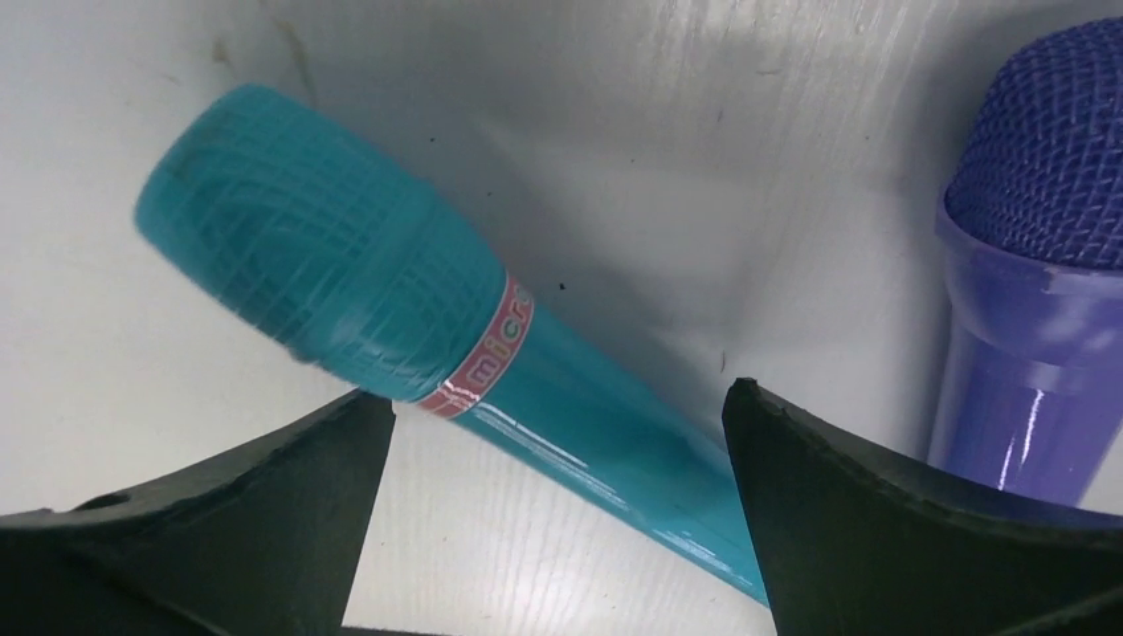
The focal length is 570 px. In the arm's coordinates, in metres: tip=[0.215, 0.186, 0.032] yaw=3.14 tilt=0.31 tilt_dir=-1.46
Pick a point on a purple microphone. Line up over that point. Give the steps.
Purple microphone: pixel (1030, 215)
Spot straight below the gripper: (557, 391)
Offset right in the image ~ 0.084 m
Offset up in the image ~ 0.057 m
Image right, in the arm's axes = (cos(yaw), sin(yaw)) = (cos(3.14), sin(3.14)) = (-1.000, 0.002)
Image up, in the arm's axes = (-sin(yaw), cos(yaw)) = (-0.002, -1.000)
Move = offset right * image right + offset up * image up = 0.084 * (-1.000, 0.002) + 0.057 * (-0.002, -1.000) = (-0.084, -0.057) m
Goal = tip + move = (0.215, 0.186) + (-0.084, -0.057) = (0.131, 0.129) m
Length of the move = sqrt((-0.084)**2 + (-0.057)**2) = 0.102 m
Lined up before moving (within 0.02 m)? 0.102 >= 0.02, so no
